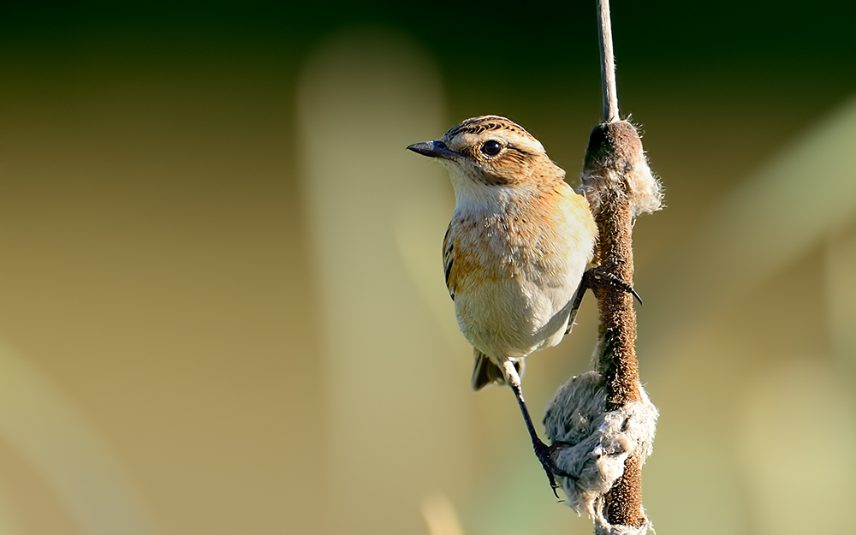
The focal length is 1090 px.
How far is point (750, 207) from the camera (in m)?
0.27
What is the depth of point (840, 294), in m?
0.27
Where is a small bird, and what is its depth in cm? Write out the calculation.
Position in the image: (513, 249)
Endpoints: (495, 115), (554, 490)
Apparent size = √((554 − 495)² + (490 − 115)²) = 380 px
True size ≈ 9.0 cm
Depth = focal length × true size ÷ apparent size = 1090 × 9.0 ÷ 380 = 25.8 cm
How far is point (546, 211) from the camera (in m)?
0.26
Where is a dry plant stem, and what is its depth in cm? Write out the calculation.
Position in the image: (618, 345)
Endpoints: (590, 147), (628, 525)
Apparent size = √((628 − 590)² + (525 − 147)²) = 380 px
True size ≈ 7.5 cm
Depth = focal length × true size ÷ apparent size = 1090 × 7.5 ÷ 380 = 21.5 cm
